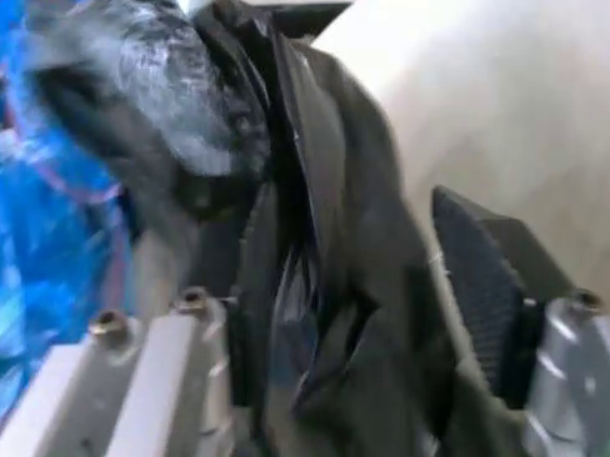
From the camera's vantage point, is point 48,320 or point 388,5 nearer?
point 388,5

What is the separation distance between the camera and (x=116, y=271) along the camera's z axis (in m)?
0.590

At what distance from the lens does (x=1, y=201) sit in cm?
54.7

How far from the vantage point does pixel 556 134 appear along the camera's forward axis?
0.877 ft

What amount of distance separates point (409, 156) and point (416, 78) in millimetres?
55

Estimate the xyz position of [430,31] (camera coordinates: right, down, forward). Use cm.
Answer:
(8.3, -9.8, 26.6)

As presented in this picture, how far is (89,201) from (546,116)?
0.558 m

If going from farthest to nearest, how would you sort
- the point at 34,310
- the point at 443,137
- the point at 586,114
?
the point at 34,310, the point at 443,137, the point at 586,114

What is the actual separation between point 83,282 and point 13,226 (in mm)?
110

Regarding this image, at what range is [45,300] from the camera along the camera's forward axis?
56.1 cm

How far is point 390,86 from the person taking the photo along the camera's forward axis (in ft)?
0.957

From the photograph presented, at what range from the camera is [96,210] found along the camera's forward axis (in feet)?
1.904

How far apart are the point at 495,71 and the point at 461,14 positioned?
0.040 m

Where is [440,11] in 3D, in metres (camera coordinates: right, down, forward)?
(0.087, -0.104, 0.256)

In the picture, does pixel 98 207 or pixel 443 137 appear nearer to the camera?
pixel 443 137

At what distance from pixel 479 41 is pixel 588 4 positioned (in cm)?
6.5

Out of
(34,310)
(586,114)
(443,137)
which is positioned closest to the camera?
(586,114)

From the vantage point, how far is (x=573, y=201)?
0.923 feet

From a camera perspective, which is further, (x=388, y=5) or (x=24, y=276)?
(x=24, y=276)

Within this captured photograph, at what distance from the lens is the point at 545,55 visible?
0.788ft

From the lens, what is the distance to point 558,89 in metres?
0.247

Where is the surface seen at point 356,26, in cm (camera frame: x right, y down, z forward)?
(3.4, -9.9, 26.2)

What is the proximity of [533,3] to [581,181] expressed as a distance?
9.9 centimetres
